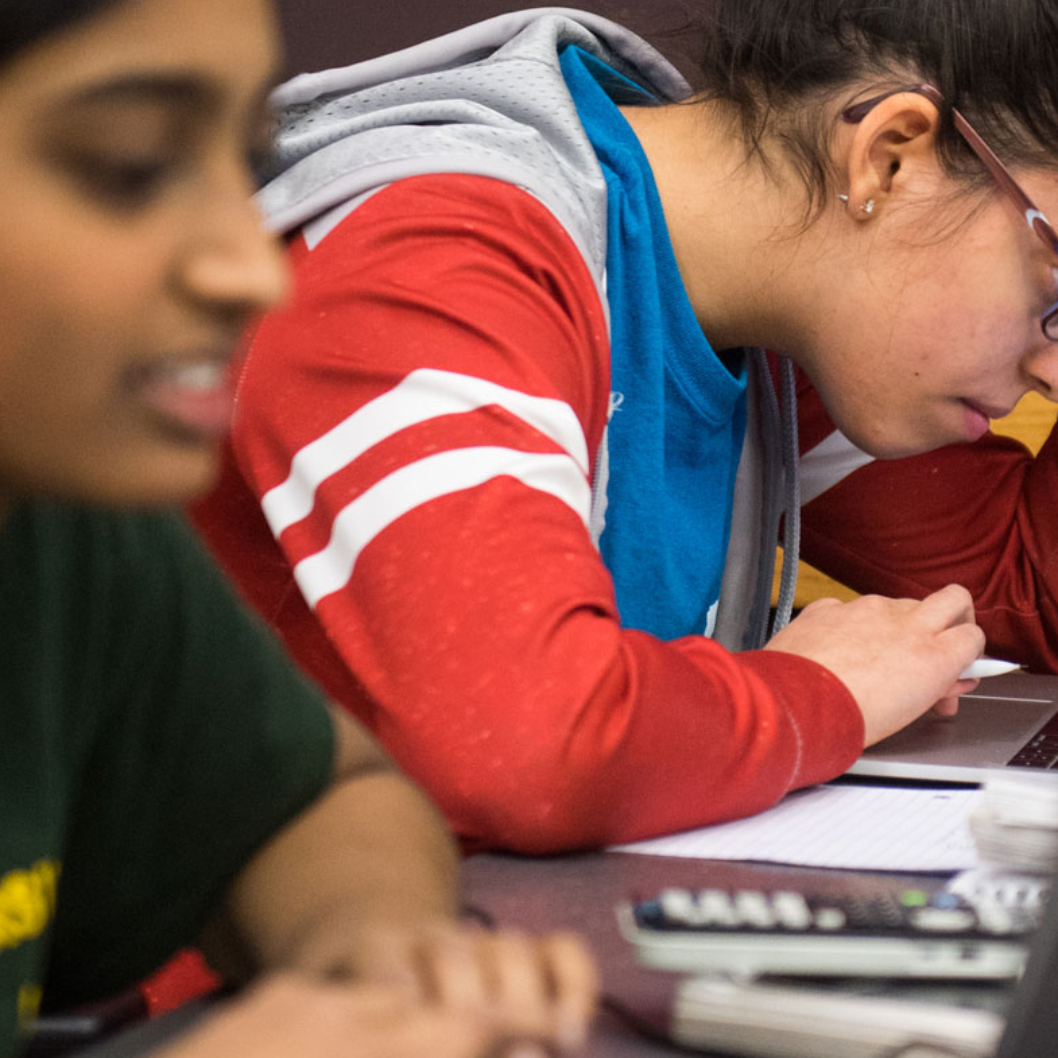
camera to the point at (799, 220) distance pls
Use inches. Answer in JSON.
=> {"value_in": 81}
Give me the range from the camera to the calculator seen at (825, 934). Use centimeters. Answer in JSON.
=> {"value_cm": 129}
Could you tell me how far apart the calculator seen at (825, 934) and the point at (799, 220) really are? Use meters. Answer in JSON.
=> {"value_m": 0.82}
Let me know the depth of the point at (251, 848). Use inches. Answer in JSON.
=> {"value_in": 57}
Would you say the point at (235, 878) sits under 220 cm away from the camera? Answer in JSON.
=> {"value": true}
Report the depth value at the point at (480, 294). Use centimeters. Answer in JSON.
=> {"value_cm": 176}
